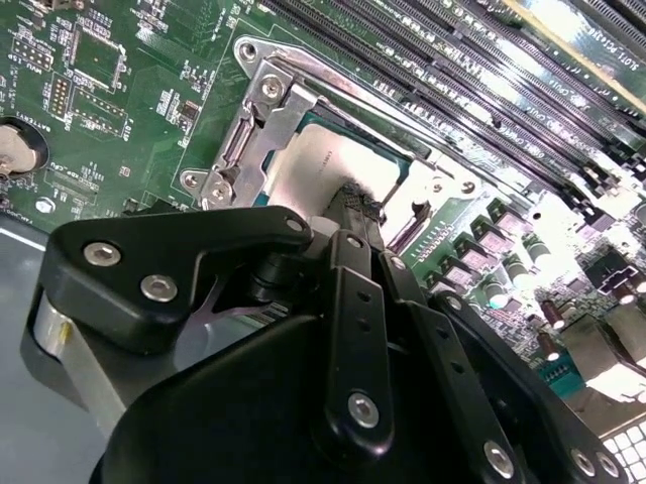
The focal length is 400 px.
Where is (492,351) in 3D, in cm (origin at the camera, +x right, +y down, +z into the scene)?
(4.4, 2.9, 10.2)

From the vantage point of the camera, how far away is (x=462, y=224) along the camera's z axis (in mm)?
164

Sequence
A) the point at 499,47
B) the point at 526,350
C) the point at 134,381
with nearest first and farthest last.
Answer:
1. the point at 134,381
2. the point at 499,47
3. the point at 526,350

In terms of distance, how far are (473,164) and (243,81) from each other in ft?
0.29

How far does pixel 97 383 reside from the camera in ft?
0.21

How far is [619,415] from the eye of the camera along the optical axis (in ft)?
0.58

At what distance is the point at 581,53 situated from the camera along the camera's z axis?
12.4 centimetres

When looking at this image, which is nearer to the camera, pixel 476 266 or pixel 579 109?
pixel 579 109

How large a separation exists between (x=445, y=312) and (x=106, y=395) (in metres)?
0.09

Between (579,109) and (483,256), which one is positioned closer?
(579,109)

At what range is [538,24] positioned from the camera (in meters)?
0.12

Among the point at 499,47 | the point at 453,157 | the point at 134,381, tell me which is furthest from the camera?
the point at 453,157

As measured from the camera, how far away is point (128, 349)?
0.227ft

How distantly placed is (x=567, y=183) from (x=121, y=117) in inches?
6.58

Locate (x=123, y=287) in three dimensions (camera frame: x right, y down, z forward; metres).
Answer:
(-0.033, 0.008, 0.067)

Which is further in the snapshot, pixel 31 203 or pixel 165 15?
pixel 31 203

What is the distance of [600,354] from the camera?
0.561 ft

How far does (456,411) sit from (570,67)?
116mm

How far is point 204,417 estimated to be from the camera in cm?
5.7

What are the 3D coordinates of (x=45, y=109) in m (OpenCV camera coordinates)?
(-0.104, -0.049, 0.149)

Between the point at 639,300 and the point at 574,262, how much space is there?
0.116 ft

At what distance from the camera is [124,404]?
0.200 ft

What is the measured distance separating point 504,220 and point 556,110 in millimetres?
42
